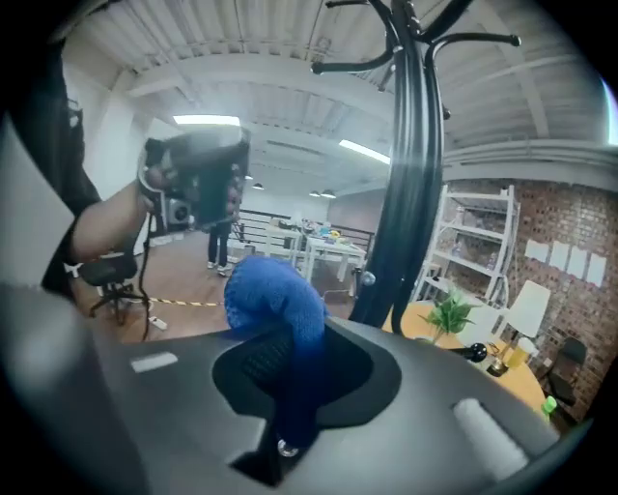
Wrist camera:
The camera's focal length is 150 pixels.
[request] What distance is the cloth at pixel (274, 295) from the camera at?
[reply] 8.6 cm
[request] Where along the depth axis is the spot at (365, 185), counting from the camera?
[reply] 447.8 cm
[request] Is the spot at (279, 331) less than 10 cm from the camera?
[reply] yes
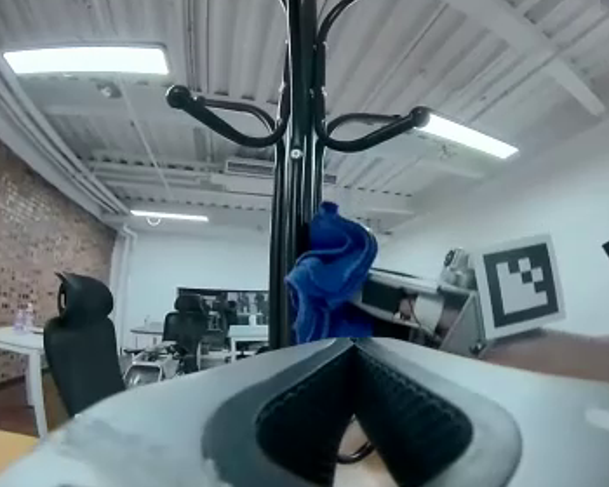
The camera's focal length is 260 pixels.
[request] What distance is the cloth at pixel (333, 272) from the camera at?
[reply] 18.6 cm
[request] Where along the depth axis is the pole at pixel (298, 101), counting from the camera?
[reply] 24.2 cm
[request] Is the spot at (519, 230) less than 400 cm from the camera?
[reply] yes
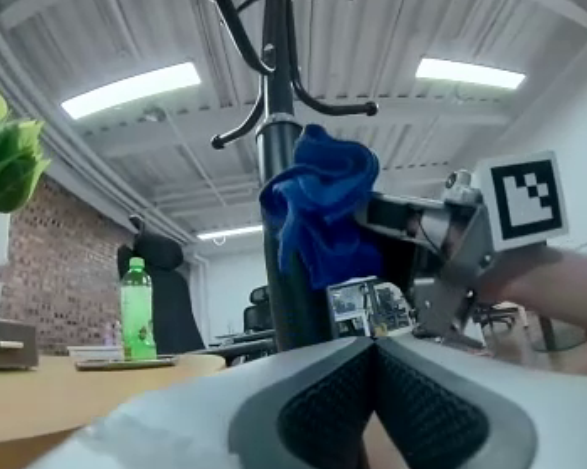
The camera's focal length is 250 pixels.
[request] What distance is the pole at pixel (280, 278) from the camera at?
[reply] 19.8 cm
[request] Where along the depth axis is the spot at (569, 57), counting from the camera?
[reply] 127.7 cm
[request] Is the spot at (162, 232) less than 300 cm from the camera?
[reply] no
